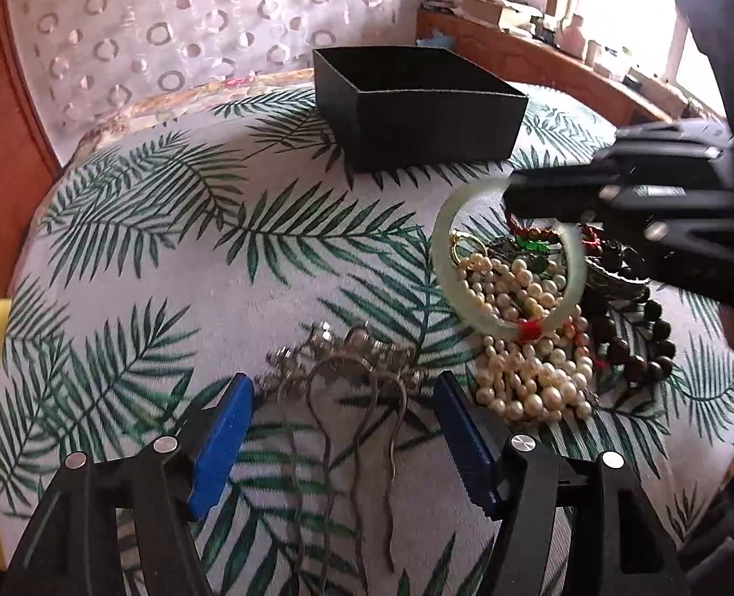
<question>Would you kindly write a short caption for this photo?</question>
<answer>A gripper reaches toward a silvery hair ornament on a leaf-patterned cloth, with jewellery and a box nearby.</answer>
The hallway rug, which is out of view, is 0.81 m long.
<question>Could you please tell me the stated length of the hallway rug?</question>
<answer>The hallway rug is stated to be 0.81 m long.</answer>
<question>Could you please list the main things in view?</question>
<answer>In view are a black box, a pale green bangle, pearl-like beads, dark beads, a silvery pronged ornament, a leaf-print cloth and black gripper parts with blue pads.</answer>
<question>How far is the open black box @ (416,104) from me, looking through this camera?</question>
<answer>~16.9 centimetres</answer>
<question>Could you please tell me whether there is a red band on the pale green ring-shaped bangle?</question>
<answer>Yes, there is.</answer>
